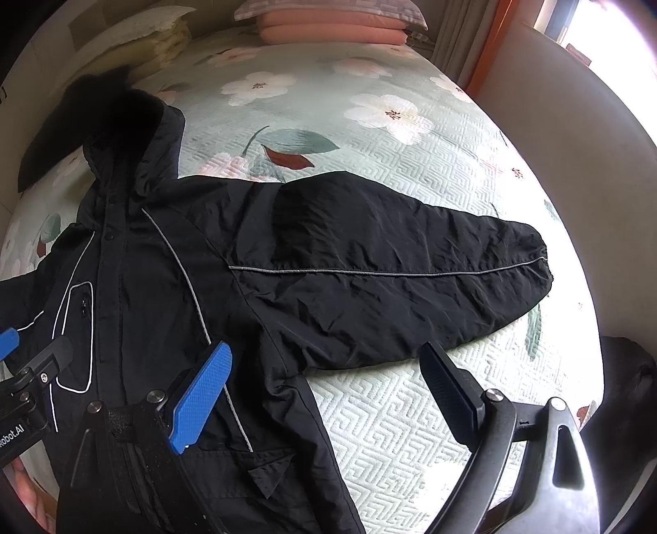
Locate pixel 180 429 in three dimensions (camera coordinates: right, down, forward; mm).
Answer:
(-49, 51, 61)

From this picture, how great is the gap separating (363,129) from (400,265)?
12.07 inches

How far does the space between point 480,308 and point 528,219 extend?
282 millimetres

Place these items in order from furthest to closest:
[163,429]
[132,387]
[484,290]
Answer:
[484,290], [132,387], [163,429]

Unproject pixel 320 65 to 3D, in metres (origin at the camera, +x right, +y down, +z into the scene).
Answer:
(-0.025, -0.622, 0.564)

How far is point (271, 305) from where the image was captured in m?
0.259

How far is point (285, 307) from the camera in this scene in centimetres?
25.8

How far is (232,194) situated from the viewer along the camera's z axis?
31.9cm

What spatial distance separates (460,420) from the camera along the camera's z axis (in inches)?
2.79

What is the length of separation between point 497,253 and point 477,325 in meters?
0.117

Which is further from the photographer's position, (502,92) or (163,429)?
(502,92)

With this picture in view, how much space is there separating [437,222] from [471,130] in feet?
1.265

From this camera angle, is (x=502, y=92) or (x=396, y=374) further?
(x=502, y=92)

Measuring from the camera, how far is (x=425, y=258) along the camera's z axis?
30.4 cm

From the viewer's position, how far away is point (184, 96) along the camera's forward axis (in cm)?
48.4

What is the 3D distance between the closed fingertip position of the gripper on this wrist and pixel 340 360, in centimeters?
12.8

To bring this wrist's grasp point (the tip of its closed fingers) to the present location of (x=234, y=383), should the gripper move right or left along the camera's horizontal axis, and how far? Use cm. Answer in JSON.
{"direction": "left", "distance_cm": 9.8}

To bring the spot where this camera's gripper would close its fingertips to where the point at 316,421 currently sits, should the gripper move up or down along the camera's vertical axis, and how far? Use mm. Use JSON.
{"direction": "down", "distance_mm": 106}

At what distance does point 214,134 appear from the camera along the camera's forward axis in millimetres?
411

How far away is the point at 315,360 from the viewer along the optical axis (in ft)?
0.796

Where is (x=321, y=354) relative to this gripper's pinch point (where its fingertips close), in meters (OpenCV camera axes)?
(-0.009, 0.044, 0.113)

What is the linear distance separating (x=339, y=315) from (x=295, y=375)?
77mm

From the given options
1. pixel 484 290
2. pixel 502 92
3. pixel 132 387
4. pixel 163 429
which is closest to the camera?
pixel 163 429

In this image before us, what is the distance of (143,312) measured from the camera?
253 mm

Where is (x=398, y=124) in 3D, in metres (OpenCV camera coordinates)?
(0.146, -0.317, 0.453)

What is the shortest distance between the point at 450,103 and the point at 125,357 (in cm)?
89.0

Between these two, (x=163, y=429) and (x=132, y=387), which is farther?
(x=132, y=387)
